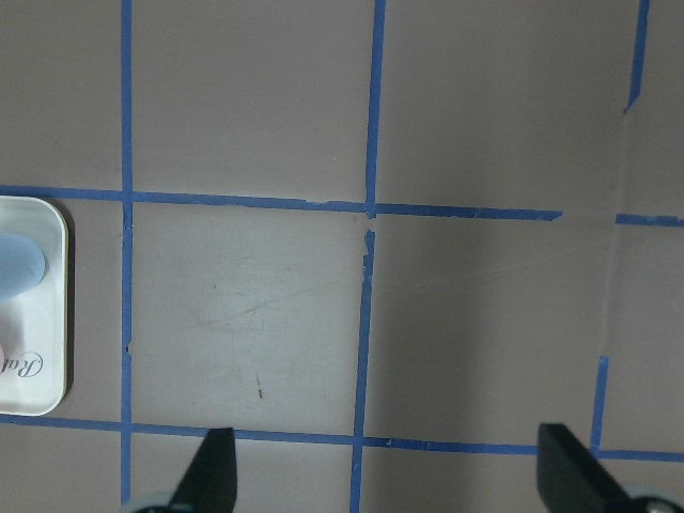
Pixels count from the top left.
TCP lateral offset to the cup at <22, 259> (mm)	left: 316
the cup at <22, 259> height off gripper centerline, wrist view (mm)	up: 22
distance from camera to the cup at <22, 259> (mm)	462
